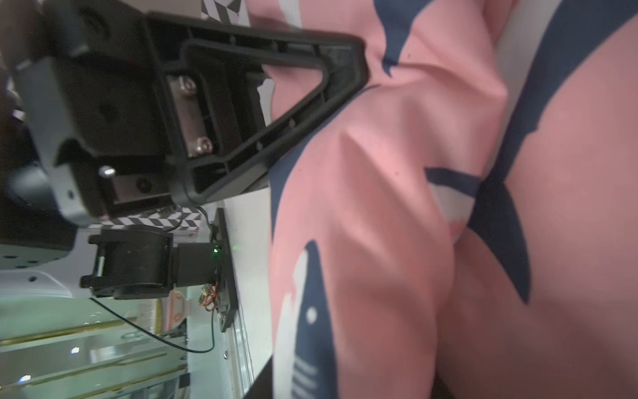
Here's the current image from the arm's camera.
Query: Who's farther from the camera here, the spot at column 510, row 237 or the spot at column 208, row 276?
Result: The spot at column 208, row 276 is further away.
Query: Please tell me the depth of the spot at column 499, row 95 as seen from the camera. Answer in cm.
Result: The spot at column 499, row 95 sits about 5.2 centimeters away.
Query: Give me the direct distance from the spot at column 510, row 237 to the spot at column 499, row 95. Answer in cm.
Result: They're about 3.9 centimeters apart.
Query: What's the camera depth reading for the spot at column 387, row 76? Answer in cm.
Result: Estimated at 6.5 centimeters.
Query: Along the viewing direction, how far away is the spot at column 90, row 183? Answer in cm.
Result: That's 8.0 centimeters.
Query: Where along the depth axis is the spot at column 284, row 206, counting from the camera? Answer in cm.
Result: That's 6.8 centimeters.
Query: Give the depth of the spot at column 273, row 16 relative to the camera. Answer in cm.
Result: That's 8.5 centimeters.
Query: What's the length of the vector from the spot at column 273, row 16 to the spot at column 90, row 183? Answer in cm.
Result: My estimate is 8.4 centimeters.
